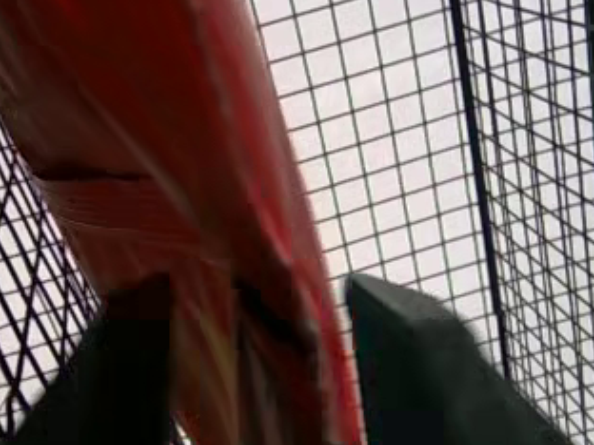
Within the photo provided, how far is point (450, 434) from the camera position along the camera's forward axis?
0.229ft

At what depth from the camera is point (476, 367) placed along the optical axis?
75 millimetres

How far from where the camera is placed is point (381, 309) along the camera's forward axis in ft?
0.27

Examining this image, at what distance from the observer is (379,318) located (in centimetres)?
8.2

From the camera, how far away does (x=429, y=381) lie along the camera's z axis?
74mm

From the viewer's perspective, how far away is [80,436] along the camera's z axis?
6.7 centimetres

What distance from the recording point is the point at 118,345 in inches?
3.04

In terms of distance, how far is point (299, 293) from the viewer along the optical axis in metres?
0.07

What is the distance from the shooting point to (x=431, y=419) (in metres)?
0.07
